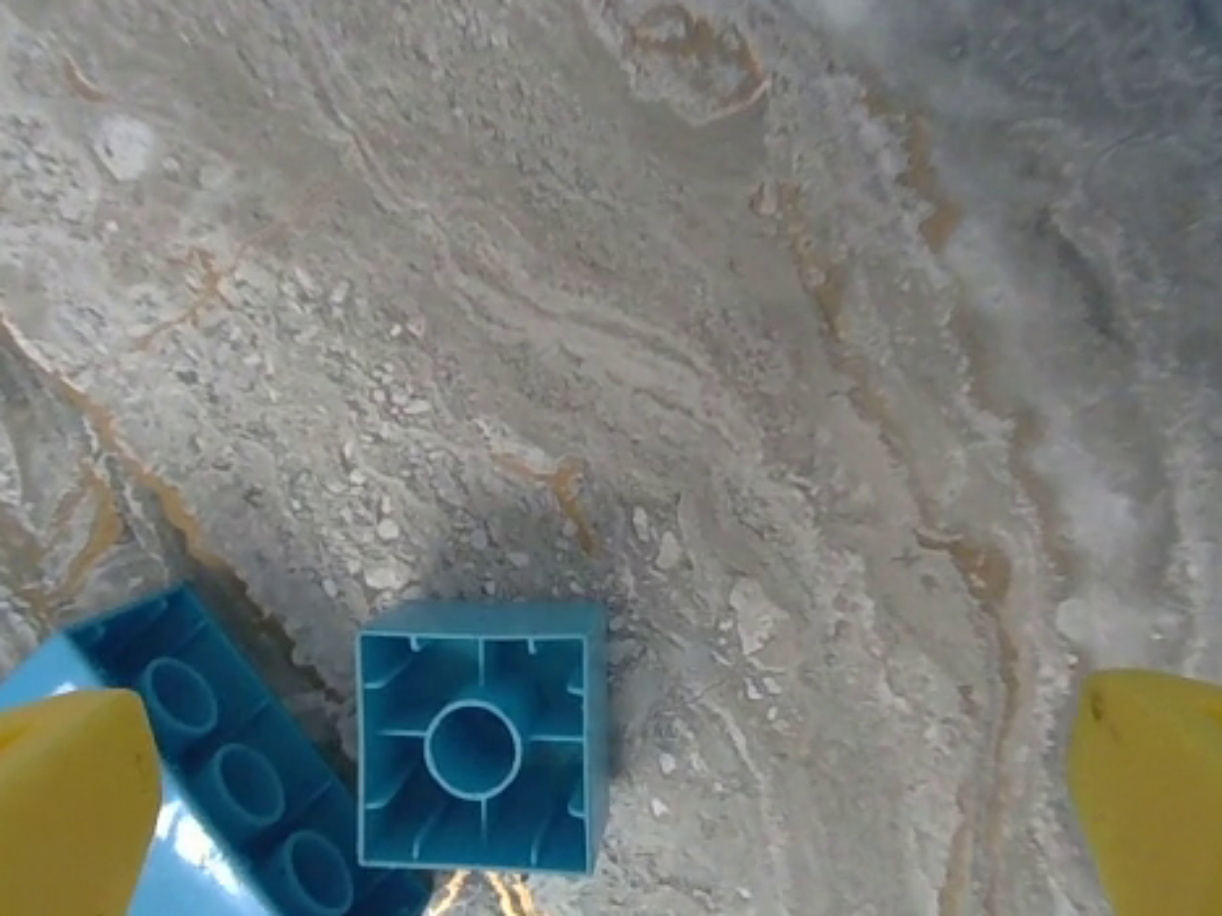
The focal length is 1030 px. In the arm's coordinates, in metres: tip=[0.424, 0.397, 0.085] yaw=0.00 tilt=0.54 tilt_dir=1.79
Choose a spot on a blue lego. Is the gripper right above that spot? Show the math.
Blue lego: at (482, 694)
Where the gripper would land: (663, 608)
Error right in the image ≈ -0.023 m
Error up in the image ≈ -0.008 m
Image right, in the arm's axes = (cos(yaw), sin(yaw)) = (cos(0.00), sin(0.00)) = (1.000, 0.000)
Image up, in the arm's axes = (-sin(yaw), cos(yaw)) = (0.000, 1.000)
Move = error right · image right + error up · image up = -0.023 · (1.000, 0.000) + (-0.008) · (0.000, 1.000) = (-0.023, -0.008) m
New position = tip + move = (0.424, 0.397) + (-0.023, -0.008) = (0.401, 0.389) m
Length of the move = √((-0.023)² + (-0.008)²) = 0.024 m
Lined up (within 0.02 m)? 0.024 ≥ 0.02, so no
